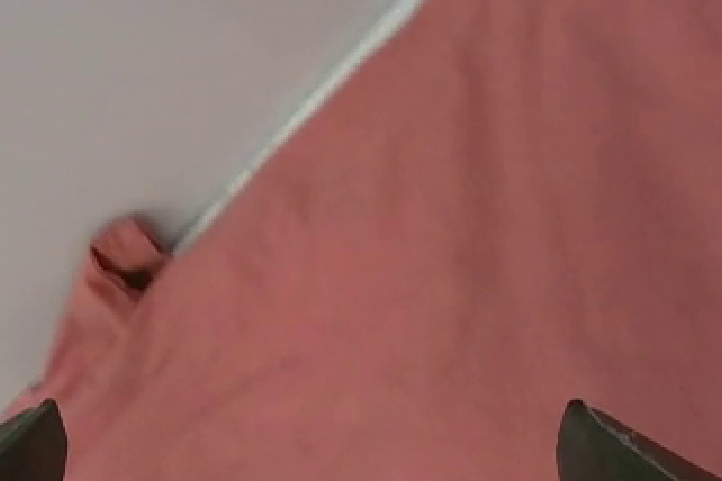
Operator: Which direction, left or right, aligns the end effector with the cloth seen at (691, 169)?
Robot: Right.
